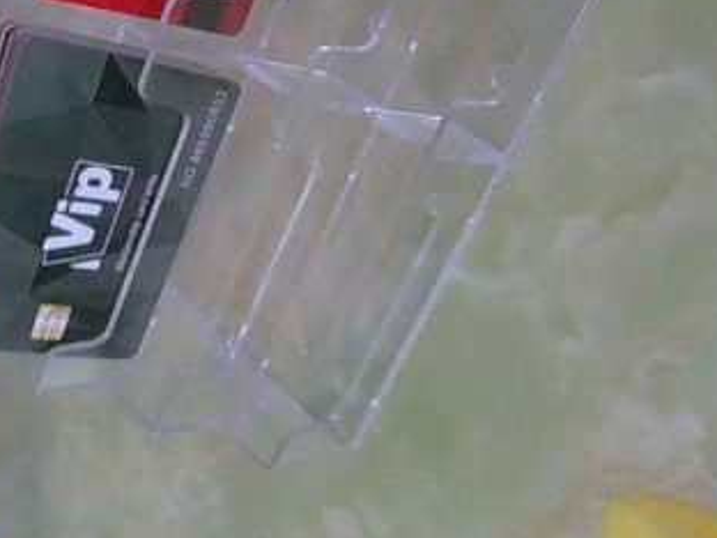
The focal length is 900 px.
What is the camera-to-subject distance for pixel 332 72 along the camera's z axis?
10.02 inches

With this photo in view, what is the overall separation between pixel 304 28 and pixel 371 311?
0.277 feet

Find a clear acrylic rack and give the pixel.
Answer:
(410,79)

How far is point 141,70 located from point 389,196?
0.082 metres

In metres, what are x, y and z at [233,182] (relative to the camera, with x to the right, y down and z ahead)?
(-0.040, -0.027, 0.281)

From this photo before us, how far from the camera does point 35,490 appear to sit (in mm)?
363

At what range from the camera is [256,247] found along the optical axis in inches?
10.98

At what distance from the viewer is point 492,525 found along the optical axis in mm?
244

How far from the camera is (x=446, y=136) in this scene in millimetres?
236

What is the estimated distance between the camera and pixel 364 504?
0.267m

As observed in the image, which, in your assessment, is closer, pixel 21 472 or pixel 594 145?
pixel 594 145

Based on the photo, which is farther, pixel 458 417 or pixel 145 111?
pixel 458 417

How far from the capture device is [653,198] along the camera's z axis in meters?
0.209

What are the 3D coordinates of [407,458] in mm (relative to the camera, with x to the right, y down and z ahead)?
(13, 52, 257)

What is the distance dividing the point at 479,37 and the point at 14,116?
116 mm

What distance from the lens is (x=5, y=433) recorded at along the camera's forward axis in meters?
0.371

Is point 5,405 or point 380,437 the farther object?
point 5,405

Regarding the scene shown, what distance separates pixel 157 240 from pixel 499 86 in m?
0.095
